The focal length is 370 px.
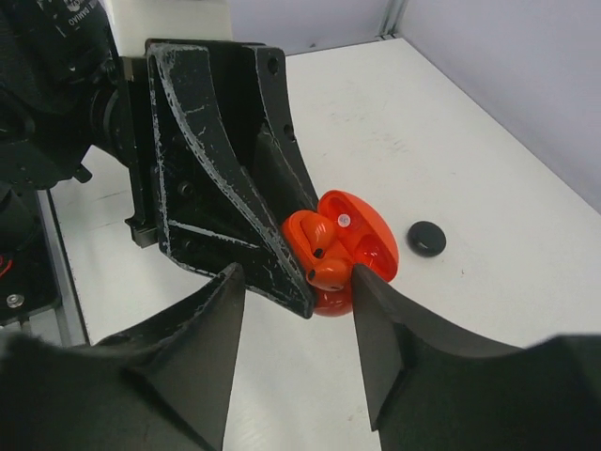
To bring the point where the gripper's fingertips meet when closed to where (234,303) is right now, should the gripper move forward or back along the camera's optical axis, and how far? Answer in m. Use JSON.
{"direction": "back", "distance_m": 0.027}

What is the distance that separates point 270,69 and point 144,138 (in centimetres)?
6.9

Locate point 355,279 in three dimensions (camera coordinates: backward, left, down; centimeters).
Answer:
(-13.6, -2.0, 1.9)

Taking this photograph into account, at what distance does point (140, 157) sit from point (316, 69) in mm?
562

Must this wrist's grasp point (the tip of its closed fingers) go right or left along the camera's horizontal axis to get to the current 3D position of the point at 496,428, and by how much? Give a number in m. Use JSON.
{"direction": "right", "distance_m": 0.027}

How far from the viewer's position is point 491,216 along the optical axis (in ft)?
1.707

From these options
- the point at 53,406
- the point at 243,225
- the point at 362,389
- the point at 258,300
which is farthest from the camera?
the point at 258,300

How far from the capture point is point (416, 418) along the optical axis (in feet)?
0.224

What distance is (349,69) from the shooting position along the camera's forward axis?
2.210 ft

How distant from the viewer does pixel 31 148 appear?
0.217m

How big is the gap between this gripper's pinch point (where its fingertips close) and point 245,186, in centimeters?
4.3

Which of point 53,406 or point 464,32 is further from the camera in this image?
point 464,32

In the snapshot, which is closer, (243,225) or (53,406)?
(53,406)

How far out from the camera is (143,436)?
2.37 inches

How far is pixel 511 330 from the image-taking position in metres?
0.423

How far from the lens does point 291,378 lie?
0.356 meters

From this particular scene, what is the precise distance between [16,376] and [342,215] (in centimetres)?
13.7

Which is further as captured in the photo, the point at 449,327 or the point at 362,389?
the point at 362,389

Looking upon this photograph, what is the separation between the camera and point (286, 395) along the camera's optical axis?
34.8 cm

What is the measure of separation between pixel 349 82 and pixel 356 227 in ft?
1.843

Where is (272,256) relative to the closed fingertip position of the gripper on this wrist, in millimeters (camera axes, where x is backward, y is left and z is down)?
(-7, 11, -6)

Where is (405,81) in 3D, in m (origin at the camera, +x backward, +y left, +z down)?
(-0.682, -0.194, -0.275)

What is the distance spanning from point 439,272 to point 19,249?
0.471 metres

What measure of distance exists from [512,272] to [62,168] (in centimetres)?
49.8

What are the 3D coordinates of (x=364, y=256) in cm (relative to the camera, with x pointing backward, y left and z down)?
(-15.9, -2.7, 1.2)

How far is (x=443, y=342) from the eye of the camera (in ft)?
0.235

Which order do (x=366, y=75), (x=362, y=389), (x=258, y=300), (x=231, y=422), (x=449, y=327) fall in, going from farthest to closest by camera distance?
1. (x=366, y=75)
2. (x=258, y=300)
3. (x=362, y=389)
4. (x=231, y=422)
5. (x=449, y=327)
